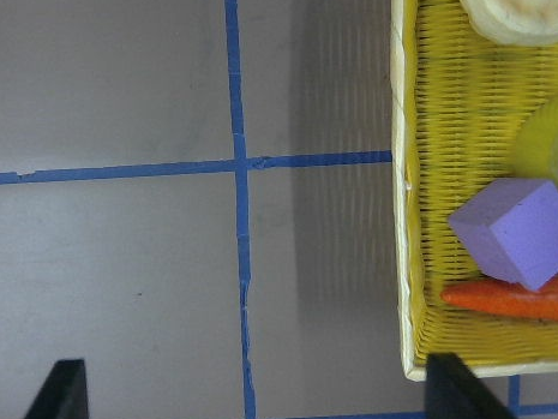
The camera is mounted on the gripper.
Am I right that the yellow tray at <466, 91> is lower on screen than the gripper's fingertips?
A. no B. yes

A.

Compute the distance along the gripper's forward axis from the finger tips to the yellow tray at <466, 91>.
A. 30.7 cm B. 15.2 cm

A.

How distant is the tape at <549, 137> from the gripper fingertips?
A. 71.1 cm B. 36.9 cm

B.

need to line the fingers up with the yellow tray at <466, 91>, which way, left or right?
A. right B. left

A.

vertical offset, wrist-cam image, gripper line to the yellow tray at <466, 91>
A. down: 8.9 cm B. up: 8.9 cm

B.

